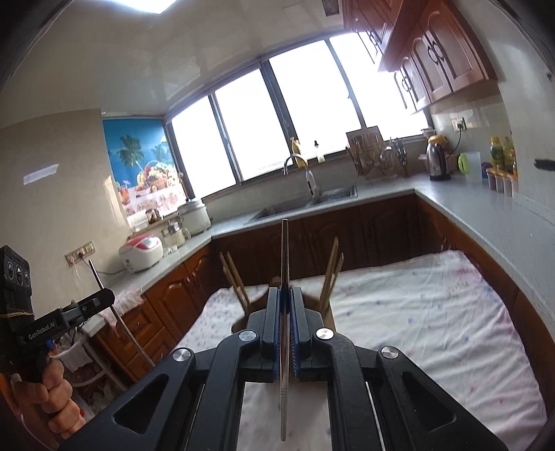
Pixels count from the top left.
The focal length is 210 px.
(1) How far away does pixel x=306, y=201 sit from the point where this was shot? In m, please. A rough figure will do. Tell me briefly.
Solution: Measured from the camera, pixel x=306, y=201 is 1.67 m away.
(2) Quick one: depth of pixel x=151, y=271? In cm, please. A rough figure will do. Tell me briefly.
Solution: Looking through the camera, pixel x=151, y=271 is about 118 cm away.
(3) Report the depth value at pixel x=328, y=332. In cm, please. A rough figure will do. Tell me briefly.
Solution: The distance from the camera to pixel x=328, y=332 is 9 cm.
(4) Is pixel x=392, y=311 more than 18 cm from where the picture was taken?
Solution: Yes
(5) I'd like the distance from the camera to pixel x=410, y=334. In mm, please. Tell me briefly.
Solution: The depth of pixel x=410, y=334 is 319 mm.
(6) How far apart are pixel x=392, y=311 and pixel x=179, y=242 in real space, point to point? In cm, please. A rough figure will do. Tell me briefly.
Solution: Pixel x=179, y=242 lies at a distance from pixel x=392, y=311 of about 157 cm.
